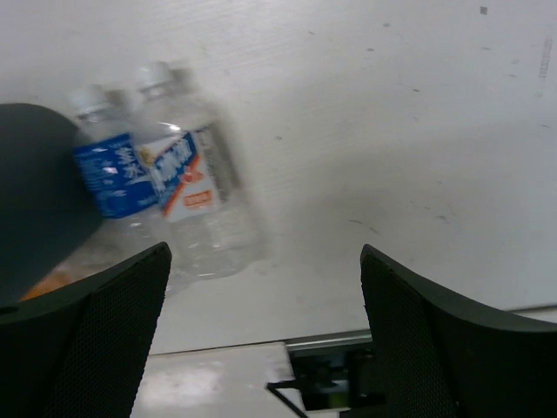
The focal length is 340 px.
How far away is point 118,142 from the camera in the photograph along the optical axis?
29.5 centimetres

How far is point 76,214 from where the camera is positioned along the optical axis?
321mm

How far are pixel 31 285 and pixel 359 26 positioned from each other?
0.349m

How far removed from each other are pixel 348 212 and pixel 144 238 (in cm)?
20.7

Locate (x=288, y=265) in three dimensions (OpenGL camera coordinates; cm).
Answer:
(1.1, -5.7, -38.5)

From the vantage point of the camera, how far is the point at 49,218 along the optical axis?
0.284 metres

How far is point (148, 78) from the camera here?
283 mm

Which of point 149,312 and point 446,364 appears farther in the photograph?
point 149,312

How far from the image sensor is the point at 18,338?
6.4 centimetres

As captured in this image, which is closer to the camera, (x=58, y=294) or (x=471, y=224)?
(x=58, y=294)

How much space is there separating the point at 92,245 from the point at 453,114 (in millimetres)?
410

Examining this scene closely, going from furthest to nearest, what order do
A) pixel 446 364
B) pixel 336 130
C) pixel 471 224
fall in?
pixel 471 224, pixel 336 130, pixel 446 364

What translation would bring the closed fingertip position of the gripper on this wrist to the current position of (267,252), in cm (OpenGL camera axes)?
(-0.6, -2.6, -23.1)

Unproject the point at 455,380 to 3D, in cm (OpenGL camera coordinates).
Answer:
(3.5, -3.3, -6.7)

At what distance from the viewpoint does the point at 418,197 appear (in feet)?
1.111

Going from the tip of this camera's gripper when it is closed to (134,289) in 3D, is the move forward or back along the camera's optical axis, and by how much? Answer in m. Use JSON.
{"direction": "back", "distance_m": 0.036}

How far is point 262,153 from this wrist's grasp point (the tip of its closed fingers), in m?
0.203

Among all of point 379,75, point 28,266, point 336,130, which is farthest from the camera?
point 336,130

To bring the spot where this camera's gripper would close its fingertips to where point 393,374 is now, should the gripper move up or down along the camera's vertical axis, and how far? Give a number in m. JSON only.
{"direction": "down", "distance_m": 0.032}

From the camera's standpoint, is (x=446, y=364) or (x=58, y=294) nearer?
(x=446, y=364)

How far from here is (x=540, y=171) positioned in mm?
316

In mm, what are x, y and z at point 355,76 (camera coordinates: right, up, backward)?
(68, 122, -301)

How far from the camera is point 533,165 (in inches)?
12.42

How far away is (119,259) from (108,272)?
32.7 cm

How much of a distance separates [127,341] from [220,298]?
1.019ft

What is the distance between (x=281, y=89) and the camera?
312 millimetres

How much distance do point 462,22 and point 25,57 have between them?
39.7 centimetres
